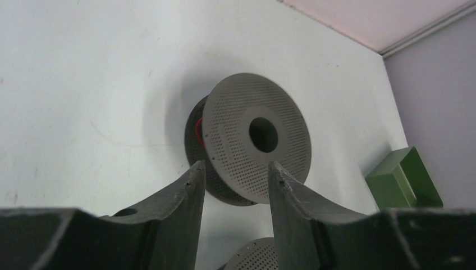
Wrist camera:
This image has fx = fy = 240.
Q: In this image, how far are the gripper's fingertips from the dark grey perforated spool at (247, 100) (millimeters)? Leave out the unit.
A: 219
